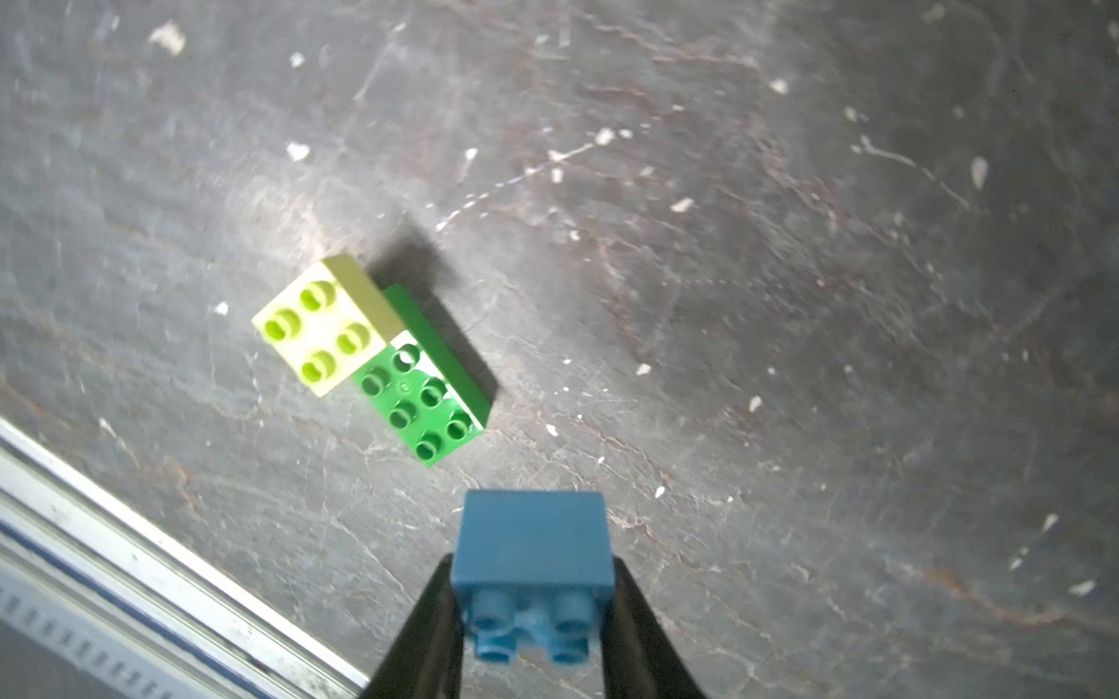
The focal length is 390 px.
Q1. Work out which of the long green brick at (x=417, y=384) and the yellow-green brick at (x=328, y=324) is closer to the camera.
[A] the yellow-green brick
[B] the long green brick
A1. [A]

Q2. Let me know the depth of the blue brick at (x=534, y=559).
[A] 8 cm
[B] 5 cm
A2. [A]

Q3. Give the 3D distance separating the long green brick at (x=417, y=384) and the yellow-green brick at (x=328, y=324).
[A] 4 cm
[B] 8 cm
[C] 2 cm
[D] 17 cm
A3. [A]

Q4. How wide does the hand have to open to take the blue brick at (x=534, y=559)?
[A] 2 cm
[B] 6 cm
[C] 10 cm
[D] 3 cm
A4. [D]

